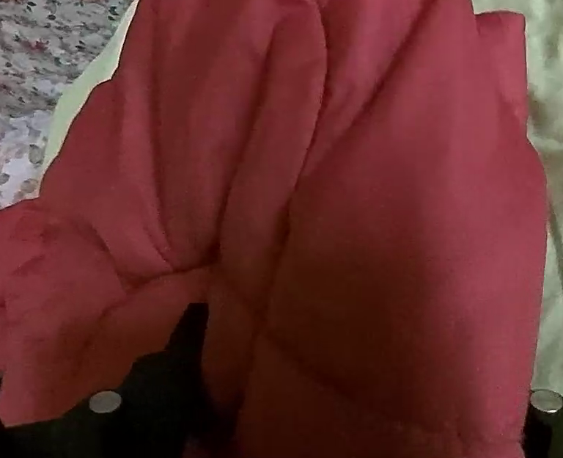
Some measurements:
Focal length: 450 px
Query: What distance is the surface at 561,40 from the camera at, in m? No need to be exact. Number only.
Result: 0.13
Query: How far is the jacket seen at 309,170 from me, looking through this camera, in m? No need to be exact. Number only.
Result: 0.08
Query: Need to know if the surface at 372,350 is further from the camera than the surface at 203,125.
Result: no
